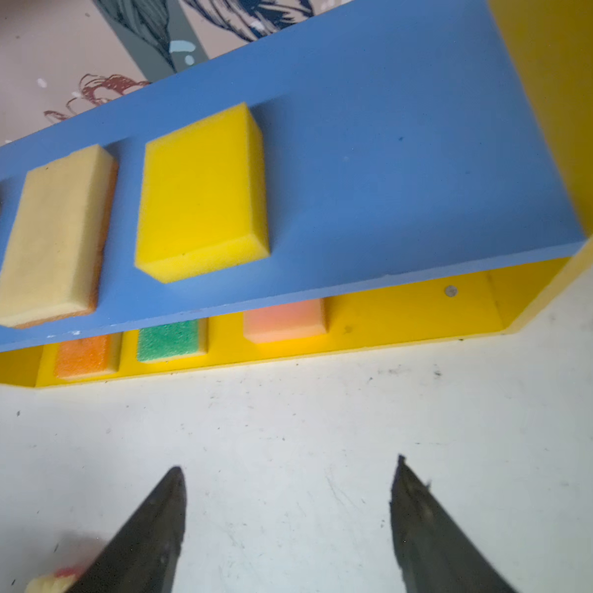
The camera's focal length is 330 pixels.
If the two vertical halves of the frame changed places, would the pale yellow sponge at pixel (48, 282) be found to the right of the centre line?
yes

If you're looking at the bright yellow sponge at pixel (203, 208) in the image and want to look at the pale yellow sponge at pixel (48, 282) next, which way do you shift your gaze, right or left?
left

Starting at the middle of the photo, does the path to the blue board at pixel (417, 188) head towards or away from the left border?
away from

